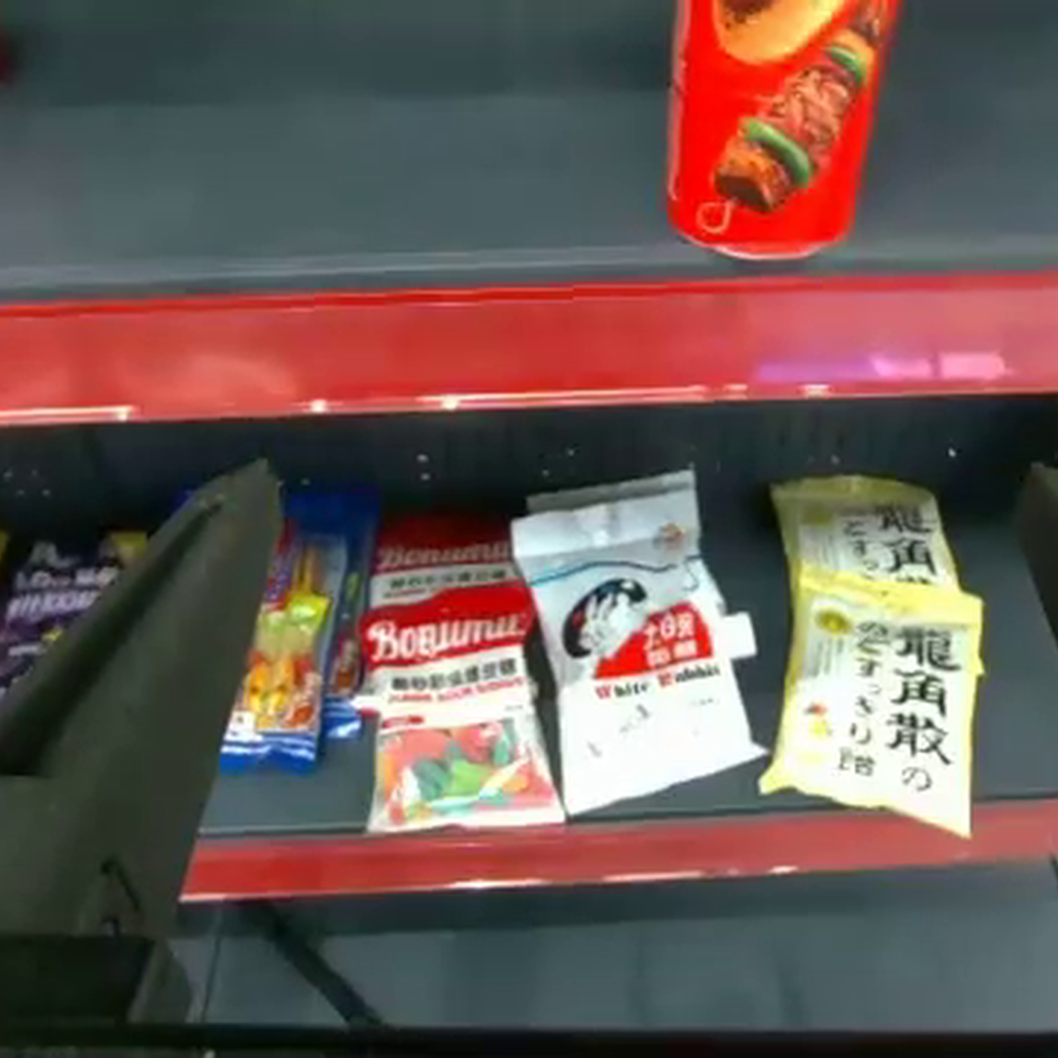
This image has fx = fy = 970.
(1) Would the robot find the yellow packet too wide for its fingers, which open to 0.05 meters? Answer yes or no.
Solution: yes
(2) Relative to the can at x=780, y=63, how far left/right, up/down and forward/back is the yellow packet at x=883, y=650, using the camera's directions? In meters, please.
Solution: right 0.161 meters; down 0.219 meters; forward 0.416 meters
